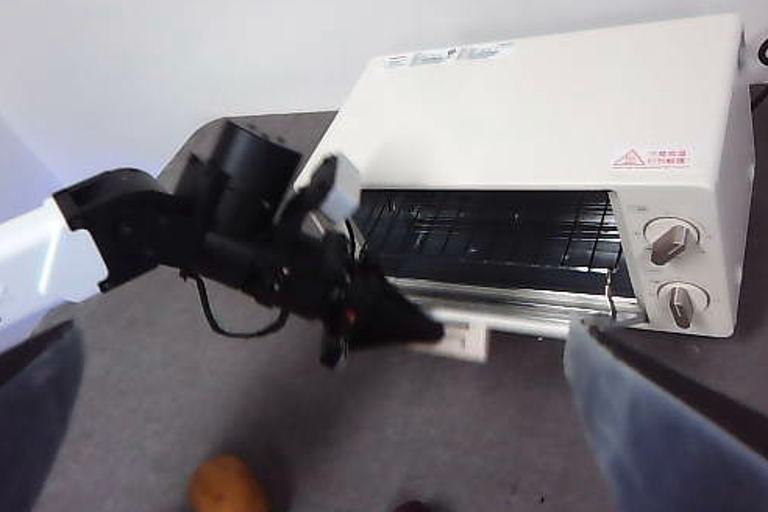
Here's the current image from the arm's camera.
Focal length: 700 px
- How much distance separates the camera from the potato seen at 230,501?
- Approximately 6.9 cm.
- distance left right from fingers to the potato seen at 230,501?
- 1.1 cm to the left.
